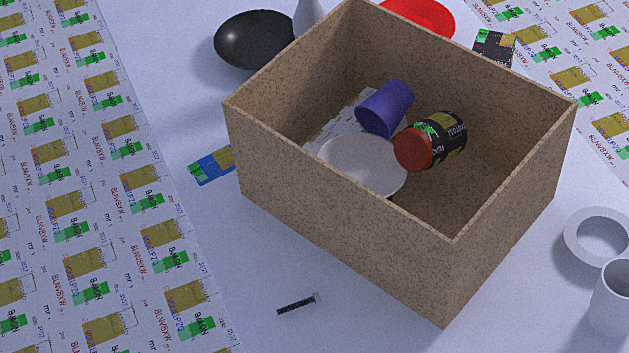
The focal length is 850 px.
Query: What is the depth value of the mug at (613, 307)?
Result: Around 1.12 m
Query: In terms of depth, which comes first from the camera: the bowl at (253, 37) or the cup at (386, 107)?
Result: The cup
Query: Does the camera see the spot at (518, 305) from a shorter distance than the spot at (501, 48)? Reply YES or NO.
Result: YES
Query: What's the distance to the spot at (315, 5) from the camera position?
Result: Around 1.39 m
Query: what's the real distance the mug at (613, 307) to the bowl at (253, 37)
Result: Around 0.83 m
Query: Work out how far the spot at (288, 117) is from the camera's viewpoint.
Result: Around 1.37 m
Query: Taking the spot at (442, 194) as the closer one, how much farther is the spot at (447, 32)?
Result: Around 0.22 m
